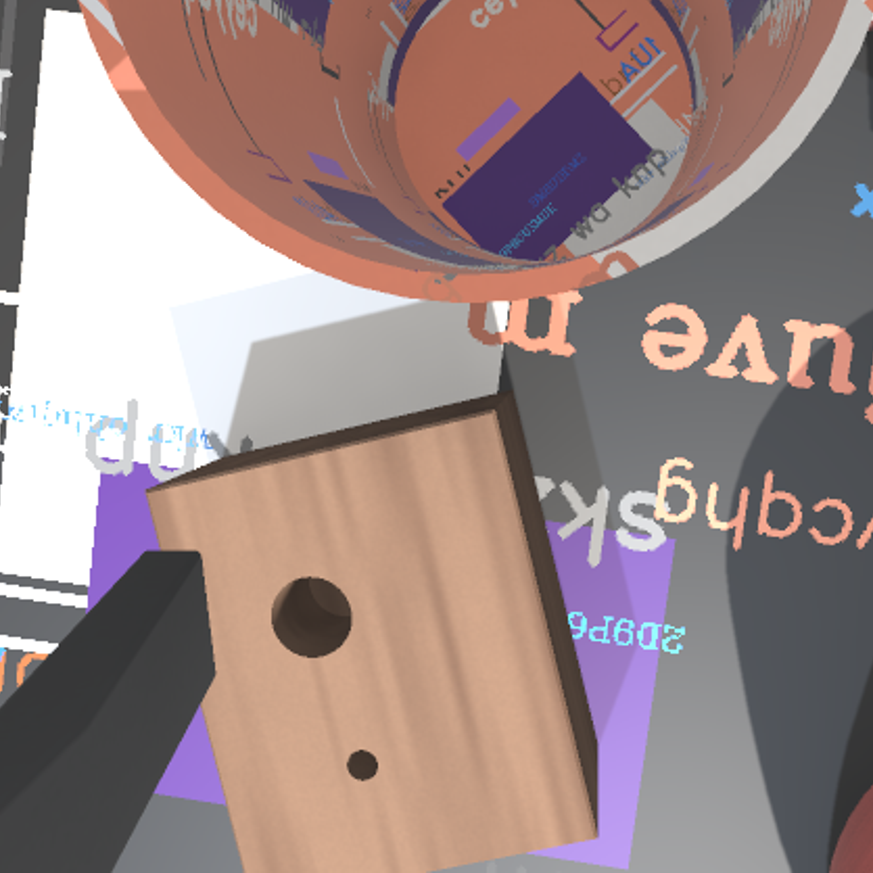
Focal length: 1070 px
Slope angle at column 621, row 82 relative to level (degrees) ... 0
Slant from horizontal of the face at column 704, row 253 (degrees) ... 0
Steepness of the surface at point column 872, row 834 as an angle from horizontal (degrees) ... 80
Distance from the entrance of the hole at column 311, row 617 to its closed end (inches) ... 0.8
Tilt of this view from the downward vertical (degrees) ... 11
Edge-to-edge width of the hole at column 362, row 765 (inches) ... 0.2
